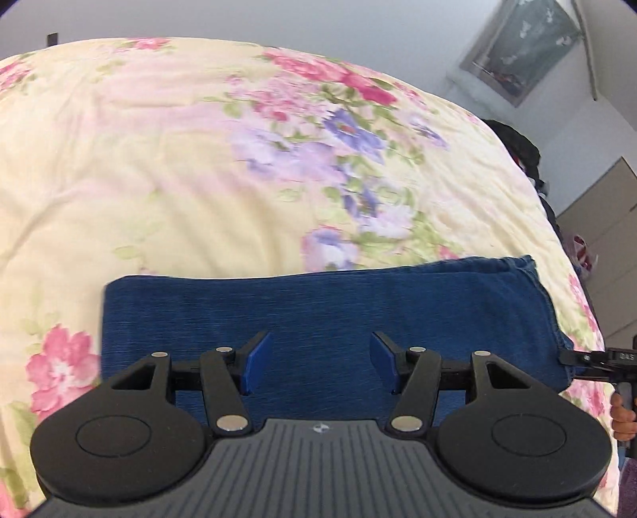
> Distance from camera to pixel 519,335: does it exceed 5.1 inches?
yes
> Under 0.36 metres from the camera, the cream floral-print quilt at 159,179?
yes
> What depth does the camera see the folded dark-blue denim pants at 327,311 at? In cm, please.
24.7 centimetres
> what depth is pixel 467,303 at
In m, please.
0.298 metres
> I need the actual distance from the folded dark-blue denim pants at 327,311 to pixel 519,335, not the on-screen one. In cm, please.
25.5 centimetres
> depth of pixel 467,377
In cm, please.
9.0 centimetres
